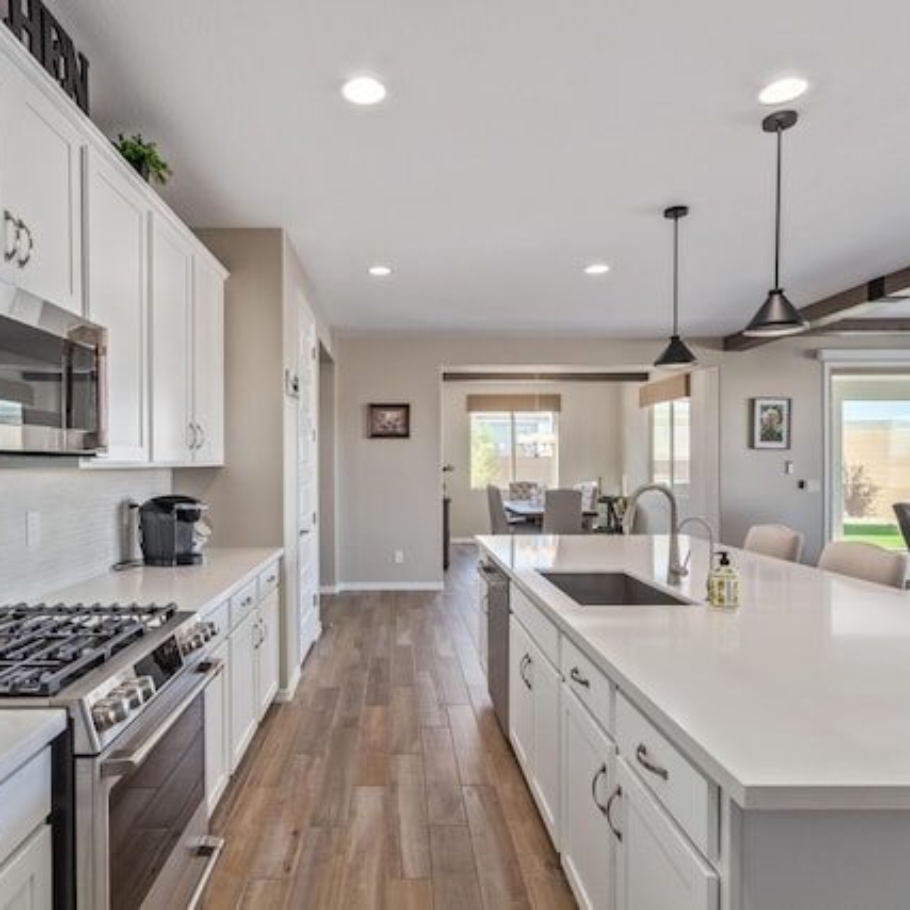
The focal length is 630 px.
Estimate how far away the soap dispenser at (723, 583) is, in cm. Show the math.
Edges: (723, 549), (722, 608)
Real span ~ 17.8 cm
Apparent span = sqrt((723 - 722)**2 + (608 - 549)**2) = 59 px
Distance = focal length * real span / apparent span = 630 * 17.8 / 59 = 190.1 cm
